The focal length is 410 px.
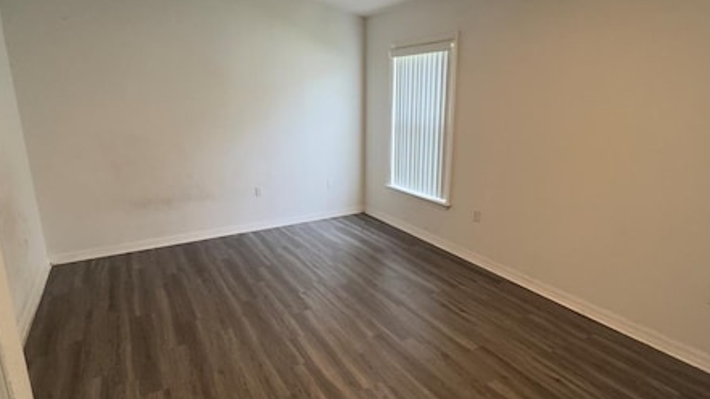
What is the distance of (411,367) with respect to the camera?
7.65 feet

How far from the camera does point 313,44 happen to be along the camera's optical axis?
4.43 meters

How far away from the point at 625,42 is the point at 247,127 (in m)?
3.21

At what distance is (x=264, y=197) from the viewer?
4516 millimetres

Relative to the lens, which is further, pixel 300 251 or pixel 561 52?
pixel 300 251

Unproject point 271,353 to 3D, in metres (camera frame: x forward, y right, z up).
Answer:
(2.41, -0.50, -0.90)

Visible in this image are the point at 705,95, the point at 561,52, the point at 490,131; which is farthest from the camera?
the point at 490,131

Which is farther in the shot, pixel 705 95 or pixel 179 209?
pixel 179 209

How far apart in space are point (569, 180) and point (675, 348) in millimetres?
1134

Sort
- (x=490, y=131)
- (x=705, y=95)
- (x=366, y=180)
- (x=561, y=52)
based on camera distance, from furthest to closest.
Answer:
1. (x=366, y=180)
2. (x=490, y=131)
3. (x=561, y=52)
4. (x=705, y=95)

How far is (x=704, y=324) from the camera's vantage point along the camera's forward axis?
7.94ft

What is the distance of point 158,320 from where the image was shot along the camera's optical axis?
8.86 ft

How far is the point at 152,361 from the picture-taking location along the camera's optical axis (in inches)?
90.5

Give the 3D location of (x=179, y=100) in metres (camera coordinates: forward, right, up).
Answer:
(3.81, -1.69, 0.95)

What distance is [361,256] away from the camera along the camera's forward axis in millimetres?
3853

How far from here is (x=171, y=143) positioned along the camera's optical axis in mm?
3873

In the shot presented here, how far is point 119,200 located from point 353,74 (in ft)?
9.29

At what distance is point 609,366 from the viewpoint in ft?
7.94

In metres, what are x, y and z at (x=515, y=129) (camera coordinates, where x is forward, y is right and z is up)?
(3.24, 1.21, 0.54)

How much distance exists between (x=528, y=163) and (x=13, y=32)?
410 centimetres

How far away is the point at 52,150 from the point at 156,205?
989 mm

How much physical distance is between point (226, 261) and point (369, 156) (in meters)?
2.20

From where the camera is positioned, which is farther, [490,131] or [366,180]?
[366,180]
